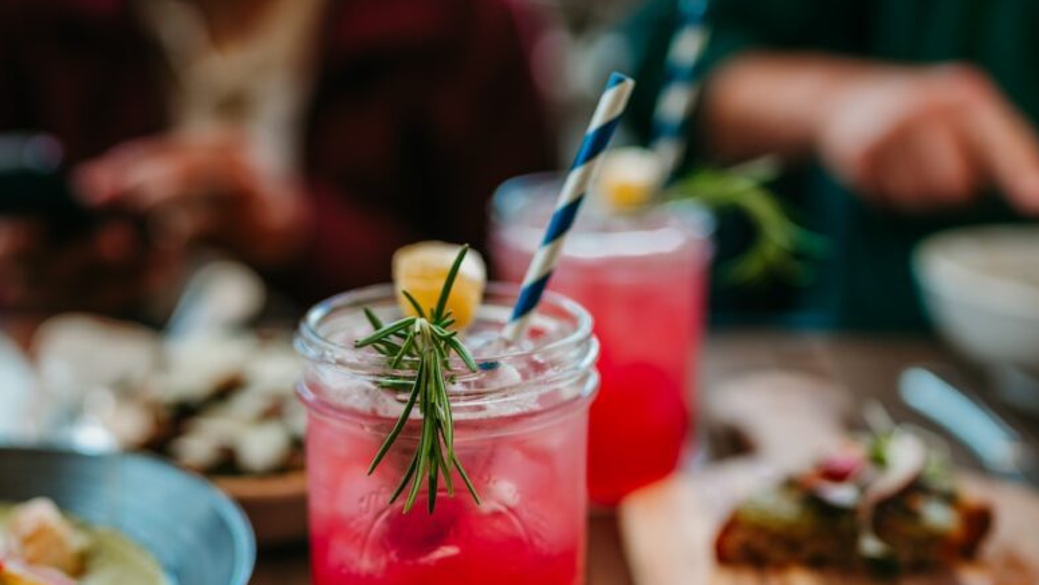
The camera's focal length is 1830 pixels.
If you stretched a string from the rosemary sprig near (422, 391) straight to the plate of food near (187, 405), how long would it be?
A. 45.6in
B. 9.8in
C. 98.3in
D. 21.2in
B
If you stretched a string from the blue and white striped straw near (569, 200) straight to the red drink near (457, 564), how long would it be?
A. 4.3in
B. 1.3in
C. 2.9in
D. 2.0in
A
If you stretched a string from the spot at pixel (660, 565) straight to the spot at pixel (201, 510), how long would it be?
A. 6.4in
B. 1.9in
C. 3.5in
D. 1.0in
A
If you stretched a string from the spot at pixel (988, 125) straight to the spot at pixel (372, 369), how long would it be?
A. 41.4in
B. 20.5in
B
